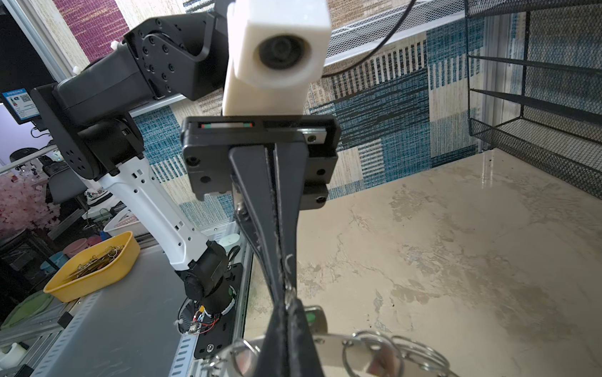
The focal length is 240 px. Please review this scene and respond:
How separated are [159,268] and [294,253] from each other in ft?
2.401

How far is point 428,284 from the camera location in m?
0.438

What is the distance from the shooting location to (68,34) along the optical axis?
52.8cm

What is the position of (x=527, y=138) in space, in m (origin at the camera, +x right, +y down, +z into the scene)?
(0.529, -0.112, 0.593)

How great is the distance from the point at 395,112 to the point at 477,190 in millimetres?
267

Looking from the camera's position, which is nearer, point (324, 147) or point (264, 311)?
point (324, 147)

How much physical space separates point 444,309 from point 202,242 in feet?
1.398

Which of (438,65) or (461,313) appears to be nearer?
(461,313)

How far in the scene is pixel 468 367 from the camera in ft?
1.102

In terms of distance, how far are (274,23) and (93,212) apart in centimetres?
147.5

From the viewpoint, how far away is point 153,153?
27.09 inches

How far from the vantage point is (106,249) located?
763mm

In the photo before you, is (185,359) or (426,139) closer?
(185,359)

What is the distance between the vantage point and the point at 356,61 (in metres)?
0.609

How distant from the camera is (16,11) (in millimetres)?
483

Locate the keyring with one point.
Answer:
(334, 347)

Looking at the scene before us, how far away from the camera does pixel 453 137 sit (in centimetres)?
73.5

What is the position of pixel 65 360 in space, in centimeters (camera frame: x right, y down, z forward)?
(-53.4, 36.3, 52.7)
